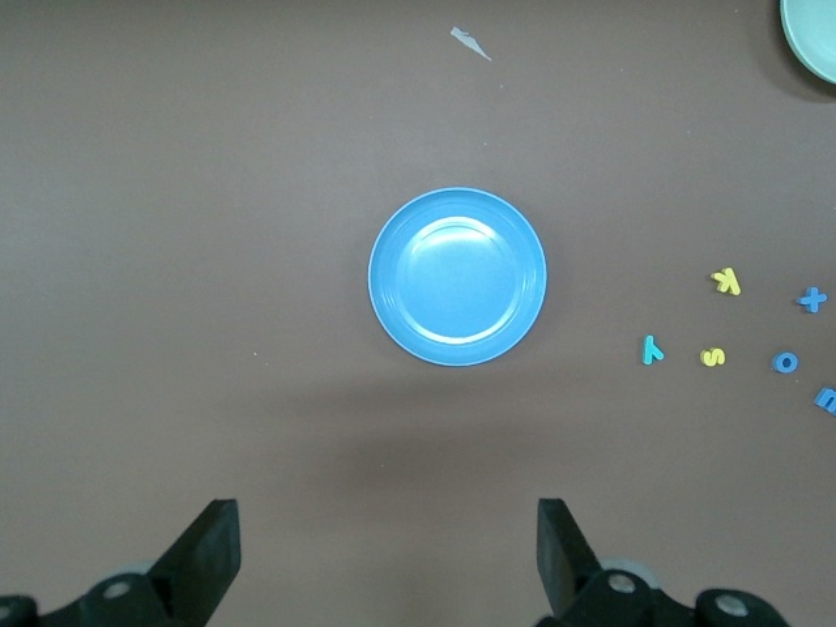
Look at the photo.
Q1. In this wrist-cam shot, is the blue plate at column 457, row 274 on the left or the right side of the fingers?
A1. Right

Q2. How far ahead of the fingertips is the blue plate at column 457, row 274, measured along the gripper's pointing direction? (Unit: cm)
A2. 42.2 cm

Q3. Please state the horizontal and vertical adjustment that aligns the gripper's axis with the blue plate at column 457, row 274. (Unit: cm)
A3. Right: 5.0 cm, up: 7.6 cm

